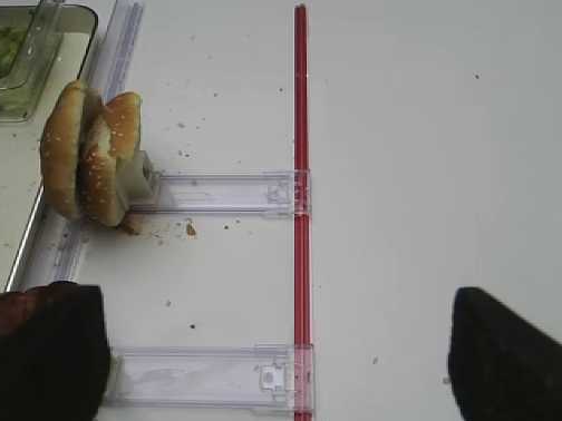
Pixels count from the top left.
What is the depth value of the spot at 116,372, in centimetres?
33.7 centimetres

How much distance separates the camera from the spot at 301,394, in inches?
13.0 inches

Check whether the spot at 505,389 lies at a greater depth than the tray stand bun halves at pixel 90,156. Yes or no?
No

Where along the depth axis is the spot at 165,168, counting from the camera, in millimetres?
425 millimetres

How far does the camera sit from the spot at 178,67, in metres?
0.488 metres

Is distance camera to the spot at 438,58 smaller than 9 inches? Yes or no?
No

